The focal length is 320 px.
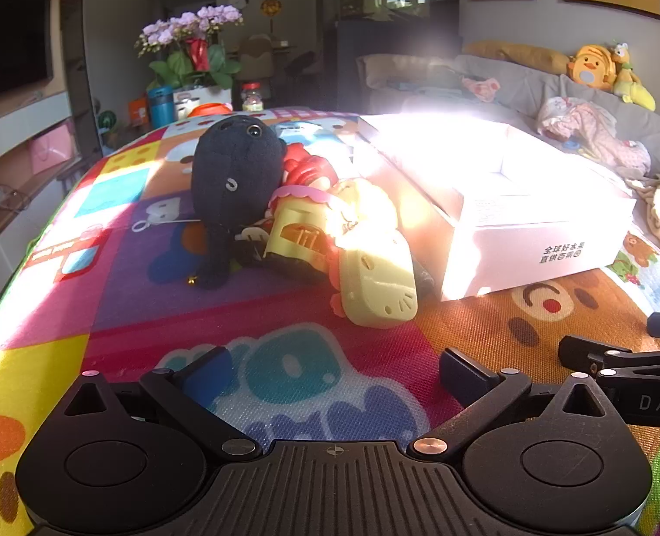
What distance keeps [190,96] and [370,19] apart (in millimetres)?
1633

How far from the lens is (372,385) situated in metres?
0.144

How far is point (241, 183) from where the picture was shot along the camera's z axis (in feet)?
0.692

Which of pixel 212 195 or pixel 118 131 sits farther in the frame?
pixel 118 131

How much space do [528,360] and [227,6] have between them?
1361mm

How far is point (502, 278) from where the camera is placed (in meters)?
0.186

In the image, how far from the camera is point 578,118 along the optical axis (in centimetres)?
83.5

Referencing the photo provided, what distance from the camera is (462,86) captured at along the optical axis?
139.0 centimetres

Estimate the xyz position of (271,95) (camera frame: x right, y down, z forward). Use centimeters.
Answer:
(-74.1, -216.1, 363.2)

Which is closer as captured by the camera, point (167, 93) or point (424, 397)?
point (424, 397)

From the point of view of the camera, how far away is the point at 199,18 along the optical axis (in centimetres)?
81.8

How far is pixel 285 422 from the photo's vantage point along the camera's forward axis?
12.8 cm

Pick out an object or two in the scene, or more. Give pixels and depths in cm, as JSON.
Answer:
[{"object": "patterned play mat", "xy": [255, 335], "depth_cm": 17.0}]

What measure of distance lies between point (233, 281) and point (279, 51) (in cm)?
416.9

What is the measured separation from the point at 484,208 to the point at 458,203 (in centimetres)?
1.5

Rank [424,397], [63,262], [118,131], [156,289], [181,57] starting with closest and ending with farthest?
[424,397] < [156,289] < [63,262] < [181,57] < [118,131]

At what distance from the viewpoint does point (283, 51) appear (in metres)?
3.374

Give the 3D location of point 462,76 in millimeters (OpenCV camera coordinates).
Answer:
(732, -1067, 1471)
